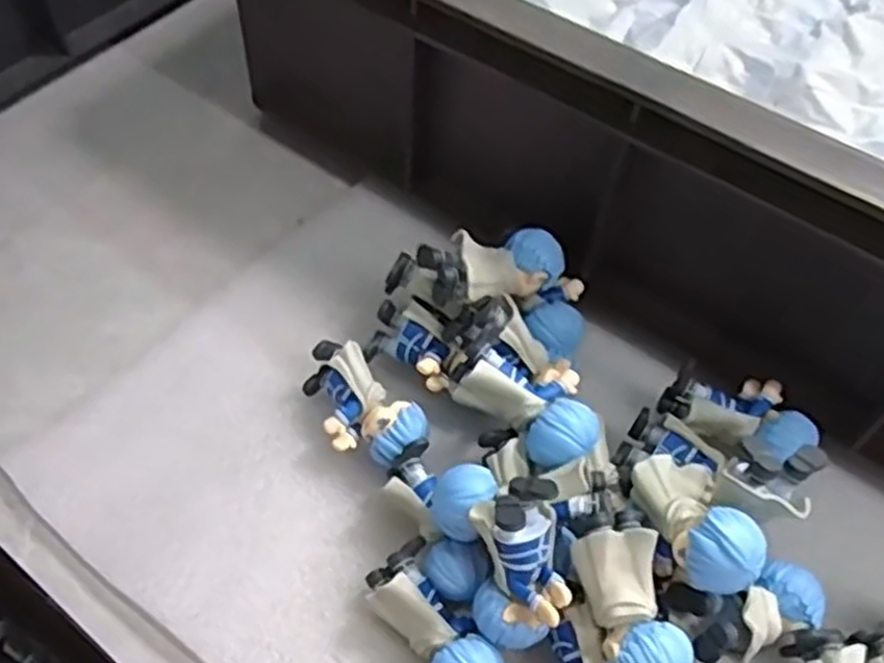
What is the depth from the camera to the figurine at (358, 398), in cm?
34.6
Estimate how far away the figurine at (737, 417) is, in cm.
34.1
